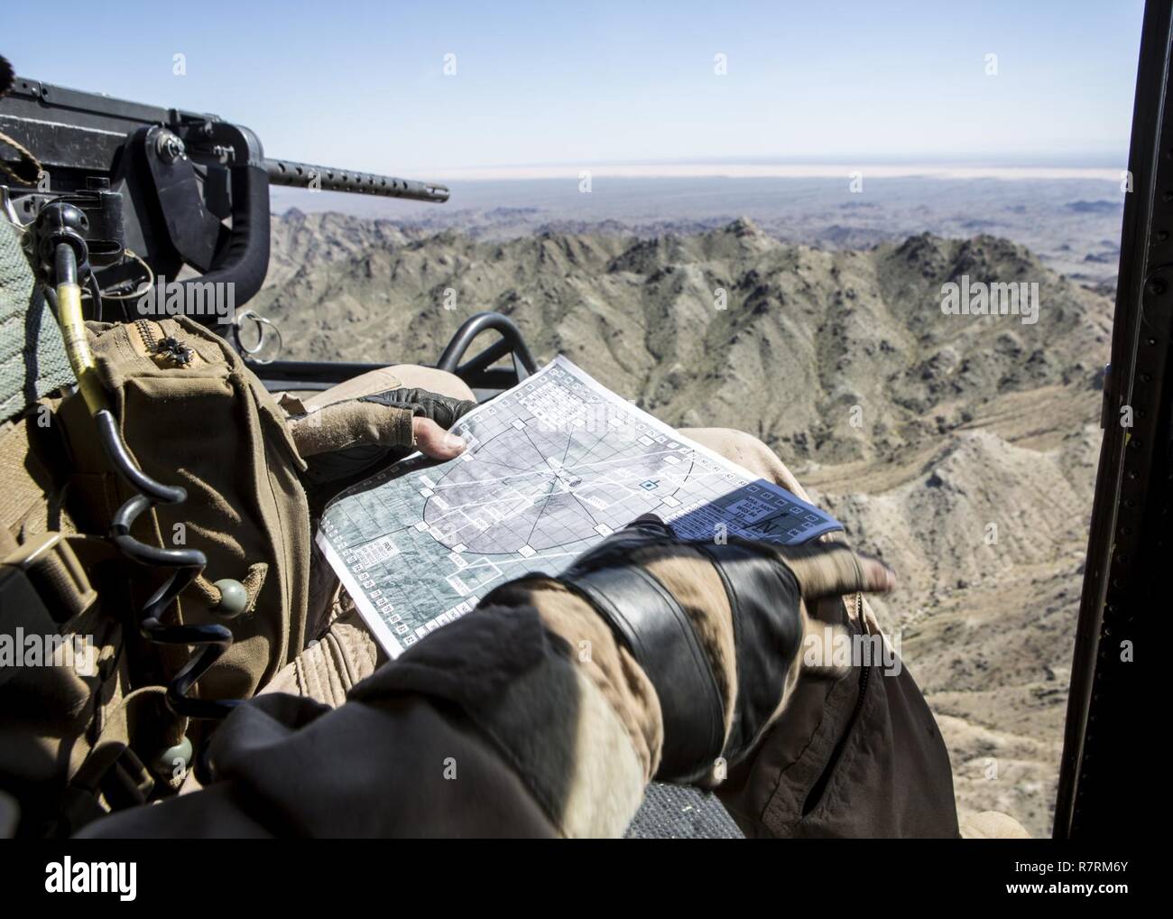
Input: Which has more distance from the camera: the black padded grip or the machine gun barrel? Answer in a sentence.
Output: The machine gun barrel is the more distant one.
